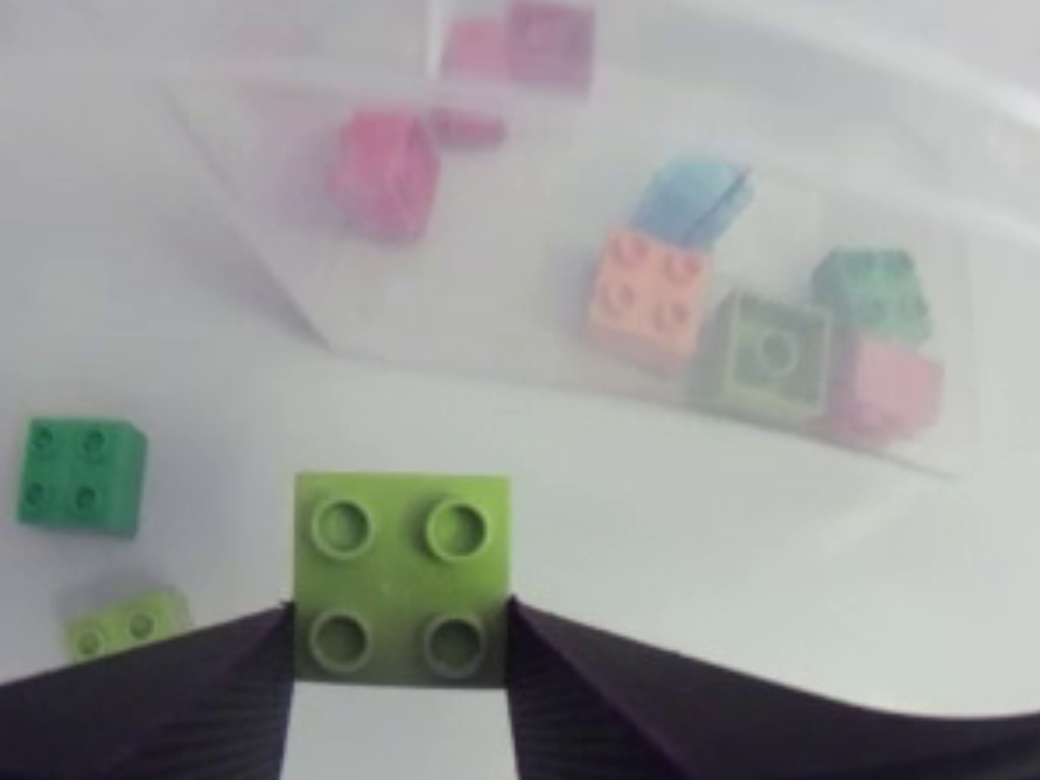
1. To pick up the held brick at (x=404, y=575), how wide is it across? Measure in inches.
Maybe 1.2 inches.
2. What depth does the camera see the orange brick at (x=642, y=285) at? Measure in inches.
5.7 inches from the camera.
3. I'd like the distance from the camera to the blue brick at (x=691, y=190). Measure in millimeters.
102 millimeters or so.
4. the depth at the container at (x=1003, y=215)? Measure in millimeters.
About 75 millimeters from the camera.
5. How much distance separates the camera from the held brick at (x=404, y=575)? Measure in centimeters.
About 10.6 centimeters.
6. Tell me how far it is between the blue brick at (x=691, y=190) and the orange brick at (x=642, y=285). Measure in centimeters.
Looks like 4.4 centimeters.
